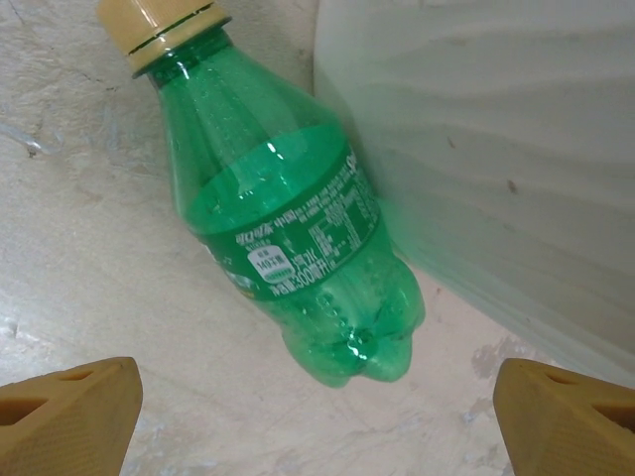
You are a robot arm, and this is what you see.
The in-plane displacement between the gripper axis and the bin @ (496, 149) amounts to 0.04 m right and 0.05 m up.
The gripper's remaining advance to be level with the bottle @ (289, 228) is 0.03 m.
